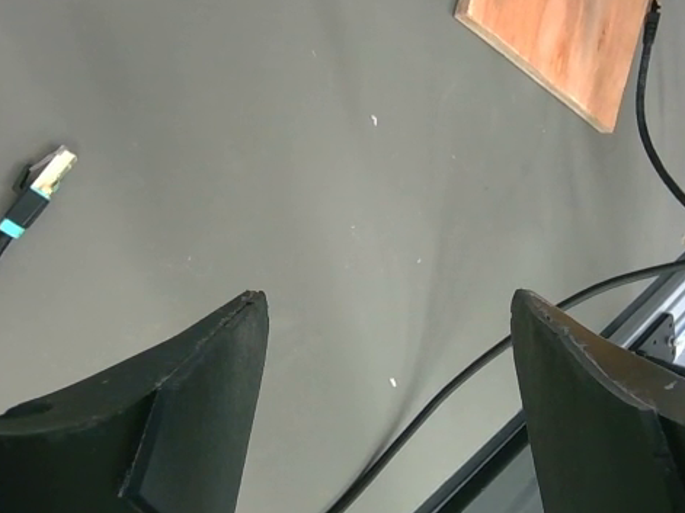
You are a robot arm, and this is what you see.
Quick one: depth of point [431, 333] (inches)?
It's about 16.9 in away.
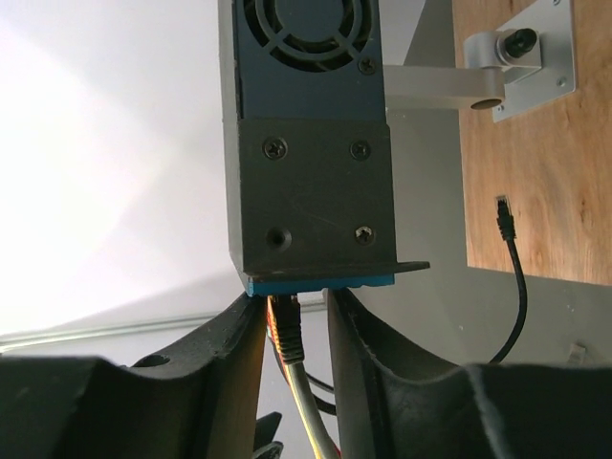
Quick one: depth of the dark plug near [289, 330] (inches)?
It's about 5.3 in away.
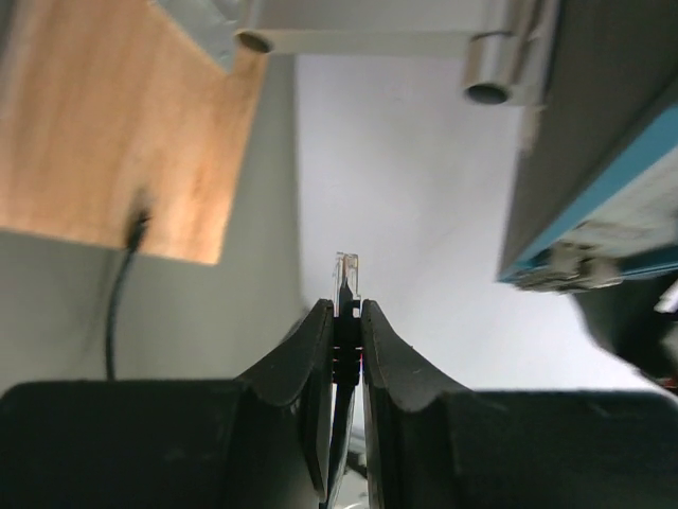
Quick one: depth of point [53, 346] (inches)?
It's about 11.0 in away.
